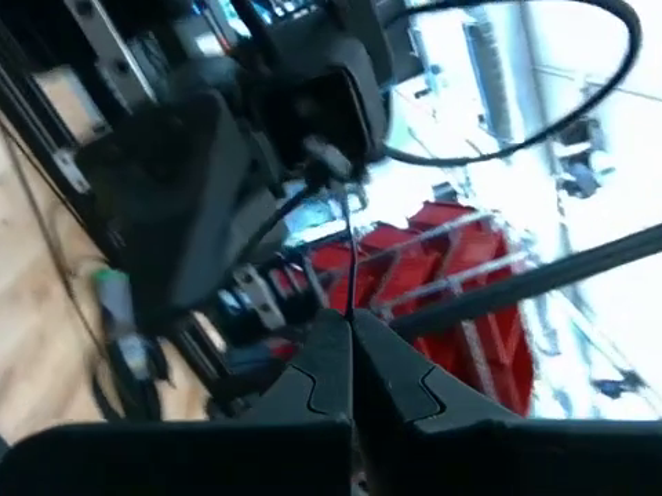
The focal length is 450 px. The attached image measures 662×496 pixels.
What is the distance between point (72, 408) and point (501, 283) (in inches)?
23.24

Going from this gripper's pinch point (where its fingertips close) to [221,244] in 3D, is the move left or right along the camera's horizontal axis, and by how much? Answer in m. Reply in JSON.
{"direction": "left", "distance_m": 0.040}

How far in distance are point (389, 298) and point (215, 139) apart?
6.582 ft

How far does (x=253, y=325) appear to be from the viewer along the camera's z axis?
234 millimetres

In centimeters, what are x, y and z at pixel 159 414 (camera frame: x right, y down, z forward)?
(-23.3, 22.5, 58.7)

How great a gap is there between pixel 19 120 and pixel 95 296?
0.236 metres

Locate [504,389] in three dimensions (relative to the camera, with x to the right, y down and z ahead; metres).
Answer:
(0.827, 0.680, 2.176)

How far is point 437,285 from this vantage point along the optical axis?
6.836ft

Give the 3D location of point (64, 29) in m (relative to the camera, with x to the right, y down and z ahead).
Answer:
(-0.092, -0.075, 0.147)

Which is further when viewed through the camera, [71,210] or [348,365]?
[71,210]

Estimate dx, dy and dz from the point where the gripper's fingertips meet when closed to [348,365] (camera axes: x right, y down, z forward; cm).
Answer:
(-0.1, 0.0, -3.5)

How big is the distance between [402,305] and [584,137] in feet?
8.600

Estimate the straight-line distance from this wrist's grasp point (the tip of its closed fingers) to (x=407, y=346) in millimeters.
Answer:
29

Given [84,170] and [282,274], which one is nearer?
[84,170]

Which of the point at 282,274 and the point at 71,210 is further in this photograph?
the point at 71,210

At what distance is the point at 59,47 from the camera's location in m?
0.151

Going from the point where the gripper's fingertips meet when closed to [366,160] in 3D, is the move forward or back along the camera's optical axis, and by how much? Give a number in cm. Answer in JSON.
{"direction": "forward", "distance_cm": 8.8}

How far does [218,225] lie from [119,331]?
49.2cm

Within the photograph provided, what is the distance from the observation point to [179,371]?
69.0 cm

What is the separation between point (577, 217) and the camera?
3.840m

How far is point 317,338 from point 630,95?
3.919 m

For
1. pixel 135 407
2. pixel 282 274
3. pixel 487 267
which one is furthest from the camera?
pixel 487 267

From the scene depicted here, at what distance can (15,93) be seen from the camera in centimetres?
52.7

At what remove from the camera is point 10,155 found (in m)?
0.502

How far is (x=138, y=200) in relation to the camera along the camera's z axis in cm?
14.7

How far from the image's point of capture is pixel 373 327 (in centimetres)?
9.2

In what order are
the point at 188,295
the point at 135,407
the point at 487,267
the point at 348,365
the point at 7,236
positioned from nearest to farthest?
the point at 348,365
the point at 188,295
the point at 7,236
the point at 135,407
the point at 487,267
